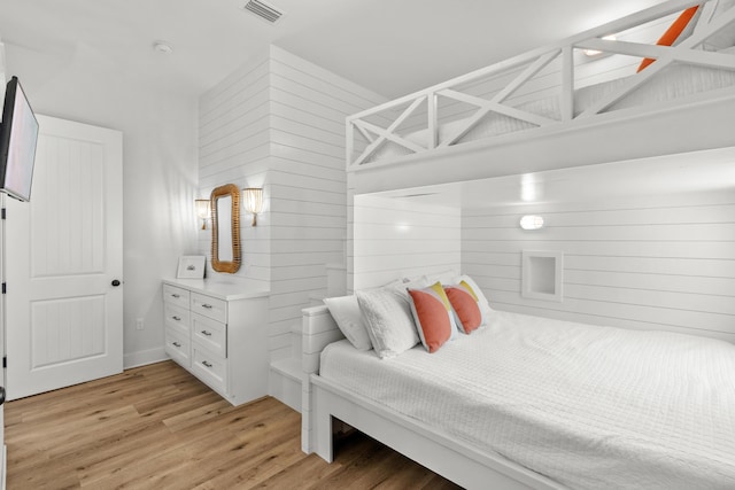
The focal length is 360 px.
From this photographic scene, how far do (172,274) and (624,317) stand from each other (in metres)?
4.02

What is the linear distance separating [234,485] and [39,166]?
2888 mm

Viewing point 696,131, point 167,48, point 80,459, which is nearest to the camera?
point 696,131

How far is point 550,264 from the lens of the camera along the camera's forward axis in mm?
2977

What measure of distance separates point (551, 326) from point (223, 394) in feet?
7.93

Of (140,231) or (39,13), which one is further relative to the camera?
(140,231)

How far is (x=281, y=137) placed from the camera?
9.86 ft

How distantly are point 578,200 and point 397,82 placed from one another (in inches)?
78.2

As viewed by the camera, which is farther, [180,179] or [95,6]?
[180,179]

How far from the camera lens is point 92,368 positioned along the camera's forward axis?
123 inches

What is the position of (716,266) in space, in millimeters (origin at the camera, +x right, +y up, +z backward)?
(2144, -134, -2223)

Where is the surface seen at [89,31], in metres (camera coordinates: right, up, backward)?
(-2.07, 1.59, -2.69)

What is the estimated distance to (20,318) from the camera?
280 cm

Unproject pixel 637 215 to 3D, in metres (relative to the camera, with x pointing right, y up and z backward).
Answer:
(1.86, 0.21, -2.49)

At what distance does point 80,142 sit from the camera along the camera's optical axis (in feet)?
10.1

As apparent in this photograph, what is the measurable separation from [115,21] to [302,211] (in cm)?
188

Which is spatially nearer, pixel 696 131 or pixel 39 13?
pixel 696 131

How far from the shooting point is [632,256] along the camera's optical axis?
2516 mm

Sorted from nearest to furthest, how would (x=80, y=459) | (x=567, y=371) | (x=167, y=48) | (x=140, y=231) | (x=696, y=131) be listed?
(x=696, y=131)
(x=567, y=371)
(x=80, y=459)
(x=167, y=48)
(x=140, y=231)

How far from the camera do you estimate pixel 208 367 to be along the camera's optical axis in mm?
2861

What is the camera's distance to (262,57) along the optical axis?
9.84ft

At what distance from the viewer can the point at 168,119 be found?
370 cm

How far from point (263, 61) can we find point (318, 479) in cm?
302
